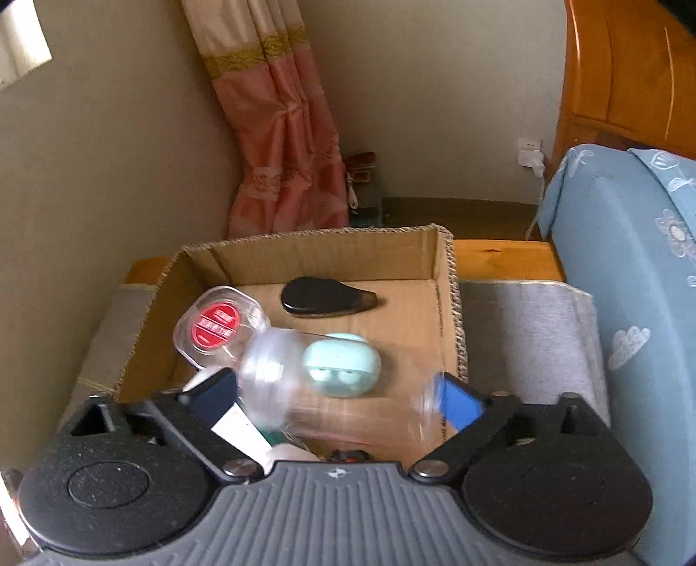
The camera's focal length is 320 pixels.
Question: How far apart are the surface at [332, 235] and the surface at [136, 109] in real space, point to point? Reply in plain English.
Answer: Straight-line distance, the surface at [332, 235] to the surface at [136, 109]: 48.1 cm.

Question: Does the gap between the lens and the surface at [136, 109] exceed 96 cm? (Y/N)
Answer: N.

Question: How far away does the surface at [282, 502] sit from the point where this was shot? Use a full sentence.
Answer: From the viewpoint of this photo, the surface at [282, 502] is 4.8 cm away.

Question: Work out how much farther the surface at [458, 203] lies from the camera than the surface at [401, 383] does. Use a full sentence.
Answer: Relative to the camera, the surface at [458, 203] is deeper than the surface at [401, 383] by 84.3 cm.

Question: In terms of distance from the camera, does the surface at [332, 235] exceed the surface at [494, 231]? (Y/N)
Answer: N.

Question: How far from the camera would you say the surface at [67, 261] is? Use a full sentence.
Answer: The surface at [67, 261] appears at a camera distance of 34.2 cm.

